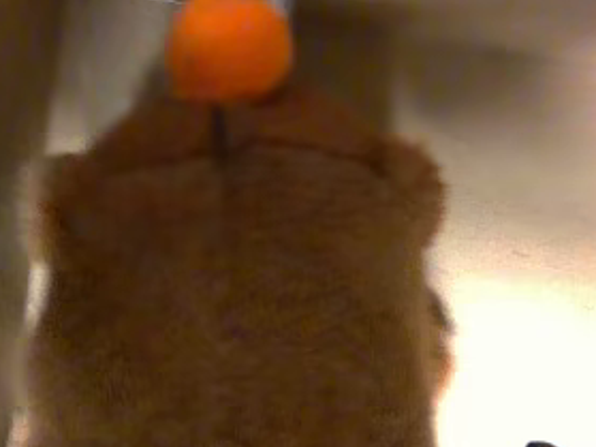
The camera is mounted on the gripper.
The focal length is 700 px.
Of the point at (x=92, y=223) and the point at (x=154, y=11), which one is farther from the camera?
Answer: The point at (x=154, y=11).
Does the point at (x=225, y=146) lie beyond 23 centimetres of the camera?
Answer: No.
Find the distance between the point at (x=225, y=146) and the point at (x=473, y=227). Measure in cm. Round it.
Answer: 8 centimetres.
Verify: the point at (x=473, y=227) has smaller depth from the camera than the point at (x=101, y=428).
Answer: No.
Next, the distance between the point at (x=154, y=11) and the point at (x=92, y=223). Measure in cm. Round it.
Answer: 8 centimetres.
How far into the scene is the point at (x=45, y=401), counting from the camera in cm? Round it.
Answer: 9 centimetres.
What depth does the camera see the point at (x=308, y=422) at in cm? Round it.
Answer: 10 centimetres.
